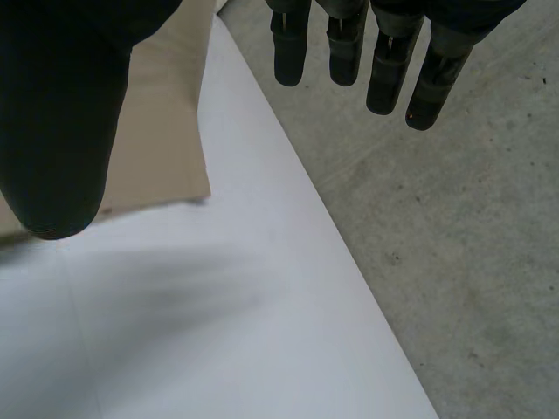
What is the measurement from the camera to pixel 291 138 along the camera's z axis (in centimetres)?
79.0

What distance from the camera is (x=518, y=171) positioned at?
54.8 cm

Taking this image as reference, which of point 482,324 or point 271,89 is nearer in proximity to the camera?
point 482,324

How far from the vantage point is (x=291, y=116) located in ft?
2.600

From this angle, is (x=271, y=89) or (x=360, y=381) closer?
(x=360, y=381)

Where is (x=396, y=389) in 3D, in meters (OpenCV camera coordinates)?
(0.188, 0.288, 0.536)

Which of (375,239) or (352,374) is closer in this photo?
(352,374)

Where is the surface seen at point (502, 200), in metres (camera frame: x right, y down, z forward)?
(0.369, -0.010, 0.557)

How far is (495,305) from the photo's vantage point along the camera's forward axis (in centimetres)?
55.7

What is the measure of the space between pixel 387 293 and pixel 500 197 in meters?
0.258

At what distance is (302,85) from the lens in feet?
2.554

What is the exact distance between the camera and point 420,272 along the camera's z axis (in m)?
0.624

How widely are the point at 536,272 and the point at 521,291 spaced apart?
0.121ft

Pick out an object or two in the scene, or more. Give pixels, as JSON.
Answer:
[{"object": "shorts", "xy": [165, 149]}]

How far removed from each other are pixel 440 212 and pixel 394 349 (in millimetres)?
257

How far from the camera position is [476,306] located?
1.878 feet

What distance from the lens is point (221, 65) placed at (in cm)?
74.1

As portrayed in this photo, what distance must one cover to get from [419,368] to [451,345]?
7.4 centimetres
